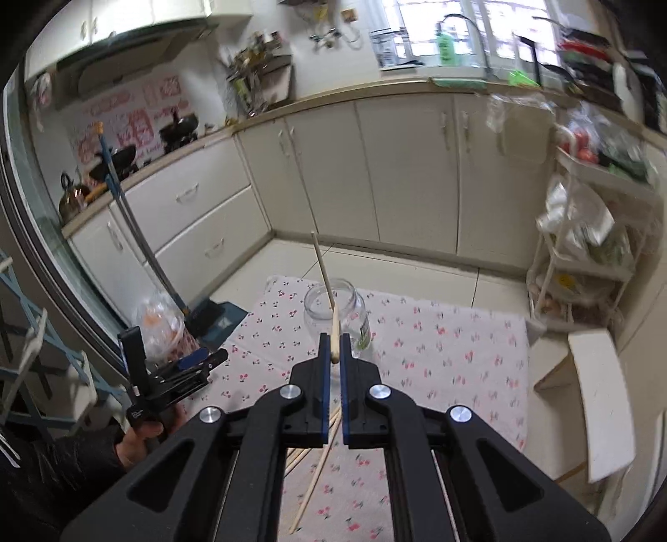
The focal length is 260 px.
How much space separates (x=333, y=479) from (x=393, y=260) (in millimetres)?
1092

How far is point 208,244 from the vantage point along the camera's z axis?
1259mm

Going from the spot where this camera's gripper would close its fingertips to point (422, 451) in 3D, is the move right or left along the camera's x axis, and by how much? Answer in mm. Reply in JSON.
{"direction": "right", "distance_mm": 21}

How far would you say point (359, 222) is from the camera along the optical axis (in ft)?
4.106

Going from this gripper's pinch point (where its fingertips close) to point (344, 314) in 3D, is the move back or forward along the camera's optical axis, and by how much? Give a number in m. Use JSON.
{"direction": "forward", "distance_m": 0.182}

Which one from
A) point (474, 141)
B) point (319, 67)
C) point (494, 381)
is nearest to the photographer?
point (494, 381)

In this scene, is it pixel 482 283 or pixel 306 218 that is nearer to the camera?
pixel 482 283

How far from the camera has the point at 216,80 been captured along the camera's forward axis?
4.598 feet

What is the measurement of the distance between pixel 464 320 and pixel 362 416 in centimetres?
36.8

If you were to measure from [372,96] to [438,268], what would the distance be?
0.803 meters

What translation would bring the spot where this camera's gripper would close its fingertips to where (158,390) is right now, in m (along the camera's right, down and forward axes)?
(-0.211, 0.094, 0.099)

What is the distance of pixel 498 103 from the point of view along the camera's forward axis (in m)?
0.505

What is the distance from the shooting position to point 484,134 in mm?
667

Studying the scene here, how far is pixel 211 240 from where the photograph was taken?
1.270 m

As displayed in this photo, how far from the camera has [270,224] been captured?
1.625m

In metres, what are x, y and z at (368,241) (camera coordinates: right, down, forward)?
(0.167, -0.195, 1.309)

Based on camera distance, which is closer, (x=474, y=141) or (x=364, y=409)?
(x=364, y=409)

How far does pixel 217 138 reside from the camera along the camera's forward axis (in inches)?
44.61

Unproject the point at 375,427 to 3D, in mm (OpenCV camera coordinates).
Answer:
(12, 44, 67)

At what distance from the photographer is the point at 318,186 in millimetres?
1220

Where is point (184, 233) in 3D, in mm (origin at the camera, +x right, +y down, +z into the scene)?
(-769, -233, 1118)

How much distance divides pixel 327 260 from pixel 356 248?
0.173 m

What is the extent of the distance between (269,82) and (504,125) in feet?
5.097

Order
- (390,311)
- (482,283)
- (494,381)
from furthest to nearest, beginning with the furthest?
(482,283) → (390,311) → (494,381)

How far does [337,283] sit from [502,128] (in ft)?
2.293

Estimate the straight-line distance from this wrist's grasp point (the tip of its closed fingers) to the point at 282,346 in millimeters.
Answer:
320

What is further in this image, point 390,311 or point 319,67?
point 319,67
